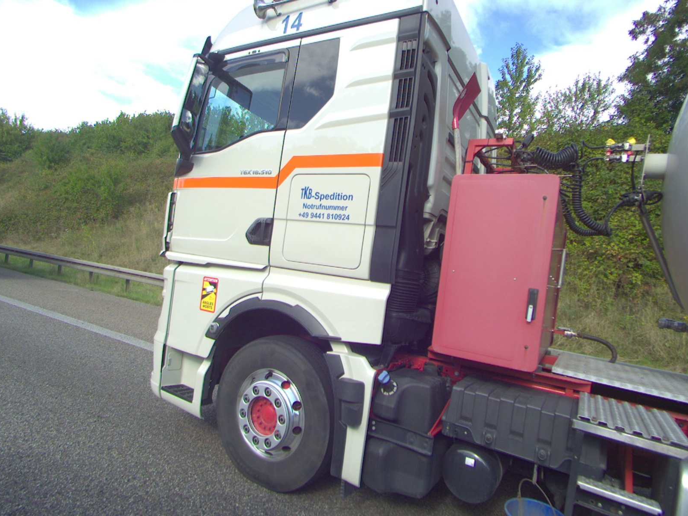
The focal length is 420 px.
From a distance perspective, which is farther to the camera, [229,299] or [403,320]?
[229,299]

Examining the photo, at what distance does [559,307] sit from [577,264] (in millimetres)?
279

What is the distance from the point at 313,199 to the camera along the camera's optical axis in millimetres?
2760

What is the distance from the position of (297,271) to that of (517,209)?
1394 millimetres

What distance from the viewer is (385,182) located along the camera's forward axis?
2.52m

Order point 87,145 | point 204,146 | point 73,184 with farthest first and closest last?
point 87,145
point 73,184
point 204,146

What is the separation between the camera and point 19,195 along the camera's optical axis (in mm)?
31803

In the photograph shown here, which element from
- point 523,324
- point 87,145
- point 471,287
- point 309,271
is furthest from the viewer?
point 87,145

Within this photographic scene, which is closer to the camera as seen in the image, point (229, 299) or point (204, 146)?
point (229, 299)

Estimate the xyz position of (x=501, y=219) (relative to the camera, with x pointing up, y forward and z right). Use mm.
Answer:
(217, 2505, 912)

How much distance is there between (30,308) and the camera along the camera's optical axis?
8.11m

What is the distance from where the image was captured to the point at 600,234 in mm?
3059

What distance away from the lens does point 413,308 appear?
2.57 meters

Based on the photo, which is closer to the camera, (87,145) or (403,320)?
(403,320)

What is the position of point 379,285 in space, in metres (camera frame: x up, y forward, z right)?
(-0.16, 2.54, 0.21)

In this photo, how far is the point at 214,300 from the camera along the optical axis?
3.12 meters

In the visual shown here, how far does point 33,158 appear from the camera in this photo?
142 feet

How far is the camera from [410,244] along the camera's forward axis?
246cm

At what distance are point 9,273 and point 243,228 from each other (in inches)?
576

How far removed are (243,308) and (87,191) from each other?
27478 mm

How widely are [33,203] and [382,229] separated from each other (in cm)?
2988

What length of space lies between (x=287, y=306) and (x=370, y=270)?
0.63 m

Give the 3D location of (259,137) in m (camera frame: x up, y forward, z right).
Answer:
(0.83, 3.05, -0.61)
